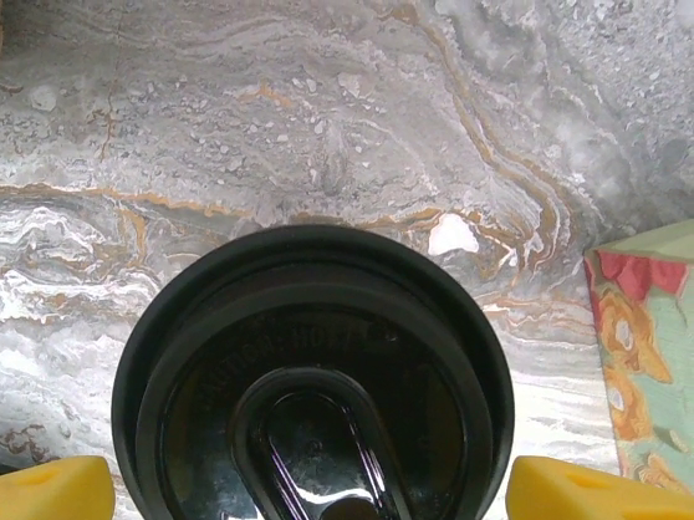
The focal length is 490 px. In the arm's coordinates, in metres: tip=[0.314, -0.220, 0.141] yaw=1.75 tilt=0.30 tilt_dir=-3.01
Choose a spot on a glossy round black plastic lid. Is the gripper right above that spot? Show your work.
Glossy round black plastic lid: at (312, 460)
Going straight down, the gripper lands at: (308, 458)
Offset right in the image ≈ 0.001 m
Offset up in the image ≈ -0.001 m
Image right, in the arm's axes = (cos(yaw), sin(yaw)) = (cos(1.75), sin(1.75)) = (-0.178, 0.984)
Image up, in the arm's axes = (-sin(yaw), cos(yaw)) = (-0.984, -0.178)
Move = offset right × image right + offset up × image up = 0.001 × (-0.178, 0.984) + (-0.001) × (-0.984, -0.178) = (0.001, 0.001) m
Target = tip + move = (0.314, -0.220) + (0.001, 0.001) = (0.315, -0.219) m
Distance to move = √(0.001² + 0.001²) = 0.001 m
Lined up (within 0.02 m)? 0.001 < 0.02, so yes
